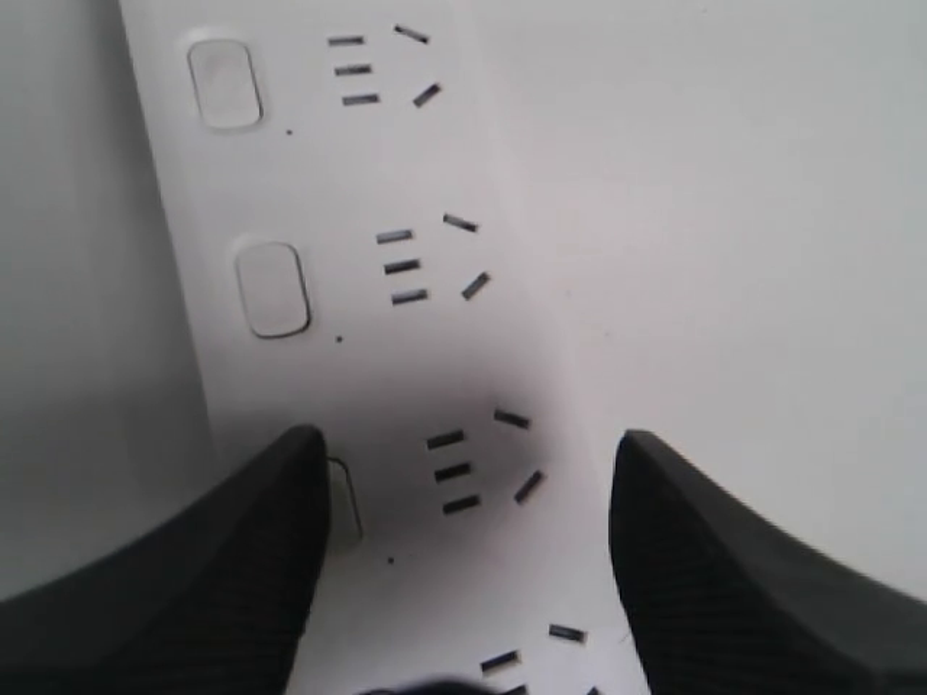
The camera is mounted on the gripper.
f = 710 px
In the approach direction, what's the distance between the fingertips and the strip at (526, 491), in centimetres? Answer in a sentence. Depth-wise, along the approach, the strip at (526, 491) lies in front of the fingers by 2.0 centimetres.
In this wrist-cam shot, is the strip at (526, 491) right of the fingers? Yes.
